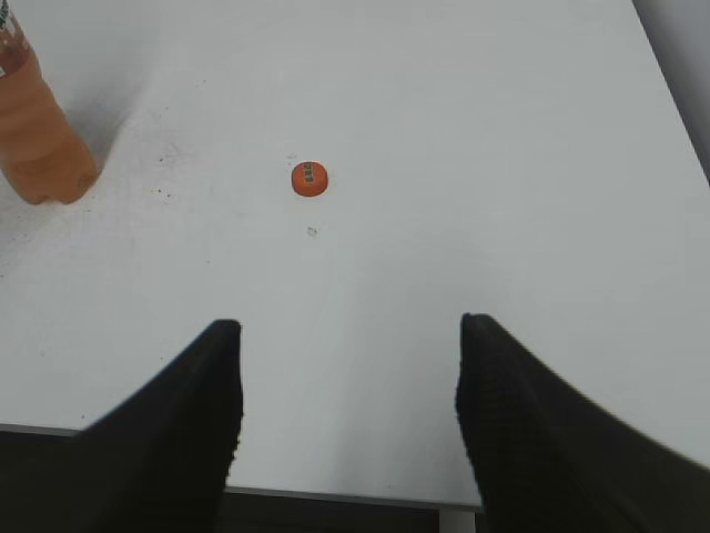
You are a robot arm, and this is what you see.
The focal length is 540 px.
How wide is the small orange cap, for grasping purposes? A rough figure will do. 3 centimeters.
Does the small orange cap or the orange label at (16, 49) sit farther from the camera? The small orange cap.
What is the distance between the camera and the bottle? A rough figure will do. 40 centimeters.
